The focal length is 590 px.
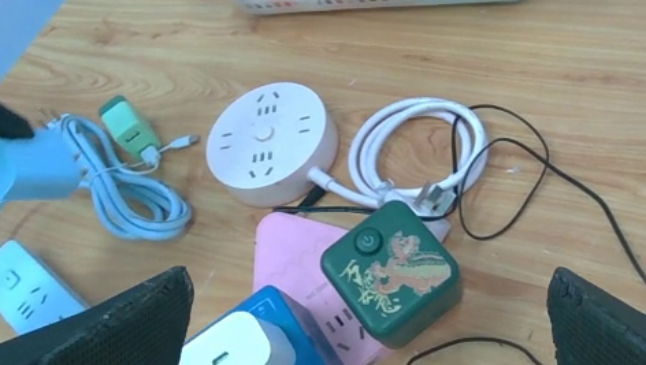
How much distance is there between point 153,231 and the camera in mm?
455

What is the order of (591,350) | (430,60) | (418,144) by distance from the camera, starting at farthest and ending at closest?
(430,60) → (418,144) → (591,350)

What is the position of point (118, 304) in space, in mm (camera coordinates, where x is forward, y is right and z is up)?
(120, -40, -24)

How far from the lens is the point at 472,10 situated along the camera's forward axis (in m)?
0.495

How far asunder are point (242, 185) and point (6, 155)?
0.493 ft

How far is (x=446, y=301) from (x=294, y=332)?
0.082 m

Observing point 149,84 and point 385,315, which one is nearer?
point 385,315

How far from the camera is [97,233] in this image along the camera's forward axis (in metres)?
0.513

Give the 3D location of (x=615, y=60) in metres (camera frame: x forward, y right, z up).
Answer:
(0.416, 0.216, 0.090)

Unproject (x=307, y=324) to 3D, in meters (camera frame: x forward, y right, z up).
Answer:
(0.313, -0.008, -0.076)

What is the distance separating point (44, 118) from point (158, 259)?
24.9cm

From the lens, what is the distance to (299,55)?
1.777ft

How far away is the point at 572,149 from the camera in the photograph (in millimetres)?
390

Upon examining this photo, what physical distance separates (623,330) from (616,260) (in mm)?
276

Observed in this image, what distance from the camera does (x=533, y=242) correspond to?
1.197 ft

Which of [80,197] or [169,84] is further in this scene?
[169,84]

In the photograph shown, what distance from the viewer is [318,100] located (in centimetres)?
46.2

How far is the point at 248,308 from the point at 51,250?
289 mm

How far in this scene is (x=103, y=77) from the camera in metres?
0.631

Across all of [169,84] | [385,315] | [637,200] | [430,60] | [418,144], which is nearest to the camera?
[385,315]

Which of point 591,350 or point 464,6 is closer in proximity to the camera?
point 591,350

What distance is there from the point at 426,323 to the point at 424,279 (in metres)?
0.040

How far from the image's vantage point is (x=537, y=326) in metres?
0.337
